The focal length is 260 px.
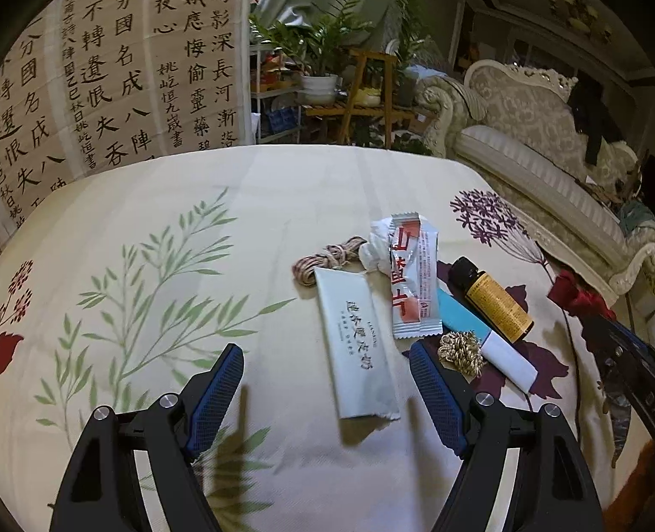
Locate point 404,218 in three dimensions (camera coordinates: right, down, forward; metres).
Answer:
(0.047, -0.029, 0.152)

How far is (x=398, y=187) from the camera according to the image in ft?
0.841

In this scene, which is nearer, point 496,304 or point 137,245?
point 496,304

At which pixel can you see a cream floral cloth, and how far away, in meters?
(174,270), 0.164 meters

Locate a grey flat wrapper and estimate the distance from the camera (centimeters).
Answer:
(357, 347), 12.4 centimeters

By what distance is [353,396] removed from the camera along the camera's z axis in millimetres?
106

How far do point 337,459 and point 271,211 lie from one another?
0.186m

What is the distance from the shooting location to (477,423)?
6.1 centimetres

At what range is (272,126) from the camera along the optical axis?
46.05 inches

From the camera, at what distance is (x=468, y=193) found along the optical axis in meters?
0.266

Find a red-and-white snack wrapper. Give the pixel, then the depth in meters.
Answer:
[412, 279], 0.137 meters

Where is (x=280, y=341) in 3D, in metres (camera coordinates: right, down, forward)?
(-0.026, 0.041, 0.136)

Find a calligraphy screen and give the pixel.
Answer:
(89, 100)

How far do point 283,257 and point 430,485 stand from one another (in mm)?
166

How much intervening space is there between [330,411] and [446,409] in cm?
6.0

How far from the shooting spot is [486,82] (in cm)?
132.1

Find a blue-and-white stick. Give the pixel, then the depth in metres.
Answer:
(489, 343), 0.132 metres

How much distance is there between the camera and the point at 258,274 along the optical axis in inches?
6.57

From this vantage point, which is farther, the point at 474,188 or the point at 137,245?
the point at 474,188

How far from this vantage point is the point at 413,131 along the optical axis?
2227mm

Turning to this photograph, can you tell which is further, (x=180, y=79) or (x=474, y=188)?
(x=180, y=79)

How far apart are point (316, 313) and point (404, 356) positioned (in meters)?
0.057

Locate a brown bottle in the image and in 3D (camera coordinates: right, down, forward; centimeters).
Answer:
[493,300], at (10.6, 2.1, 14.1)
